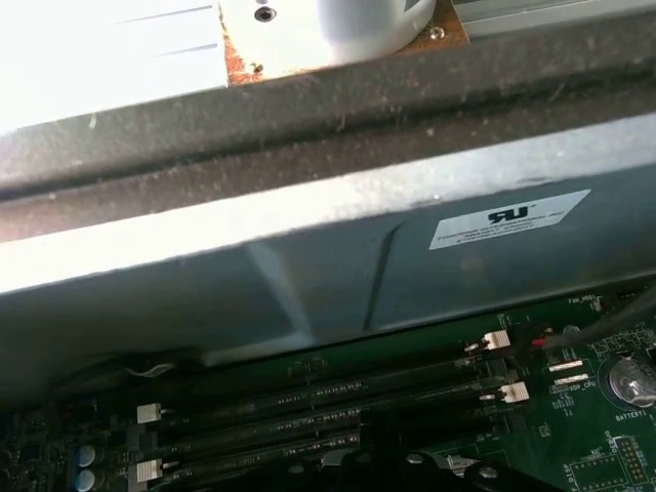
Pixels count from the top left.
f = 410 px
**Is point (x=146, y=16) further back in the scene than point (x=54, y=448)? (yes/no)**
yes

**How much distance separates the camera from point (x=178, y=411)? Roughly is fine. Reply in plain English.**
Looking through the camera, point (x=178, y=411) is about 17 cm away.

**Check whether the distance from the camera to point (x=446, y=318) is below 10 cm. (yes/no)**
no

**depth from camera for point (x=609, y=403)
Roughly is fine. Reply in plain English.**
Seen from the camera, point (x=609, y=403) lies at a depth of 17 cm.

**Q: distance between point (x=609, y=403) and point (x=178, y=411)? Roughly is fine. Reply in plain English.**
Straight-line distance, point (x=609, y=403) to point (x=178, y=411): 18 cm.

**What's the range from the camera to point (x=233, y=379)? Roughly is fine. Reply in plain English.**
The camera sees point (x=233, y=379) at a depth of 17 cm.

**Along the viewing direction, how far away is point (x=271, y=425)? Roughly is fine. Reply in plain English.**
Point (x=271, y=425) sits 16 cm from the camera.

